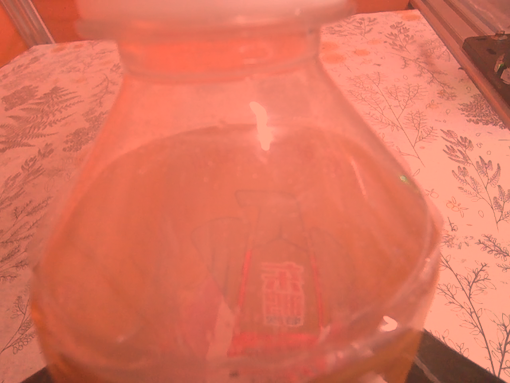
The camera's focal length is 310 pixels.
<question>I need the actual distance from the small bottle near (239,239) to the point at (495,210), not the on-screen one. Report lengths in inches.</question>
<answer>6.9</answer>
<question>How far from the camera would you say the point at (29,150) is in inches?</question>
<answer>13.4</answer>
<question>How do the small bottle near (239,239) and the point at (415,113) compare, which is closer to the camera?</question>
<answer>small bottle near (239,239)</answer>
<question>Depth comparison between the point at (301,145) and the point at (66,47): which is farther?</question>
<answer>point at (66,47)</answer>
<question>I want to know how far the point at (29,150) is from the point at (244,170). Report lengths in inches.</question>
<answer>10.0</answer>
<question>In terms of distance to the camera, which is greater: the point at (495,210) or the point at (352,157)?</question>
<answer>point at (352,157)</answer>
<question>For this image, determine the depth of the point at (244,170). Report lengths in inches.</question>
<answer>10.4</answer>
